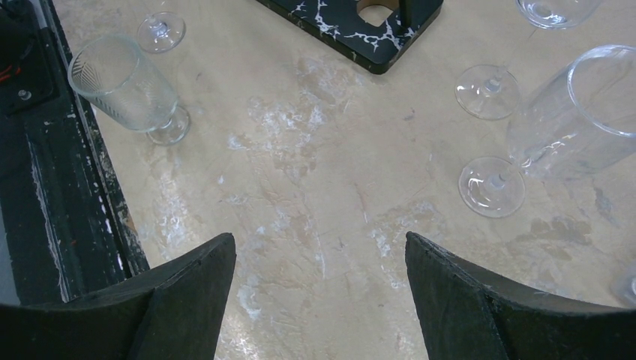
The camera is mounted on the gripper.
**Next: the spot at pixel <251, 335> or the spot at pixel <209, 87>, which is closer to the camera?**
spot at pixel <251, 335>

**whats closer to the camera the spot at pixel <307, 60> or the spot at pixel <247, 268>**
spot at pixel <247, 268>

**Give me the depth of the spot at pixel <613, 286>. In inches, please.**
12.1

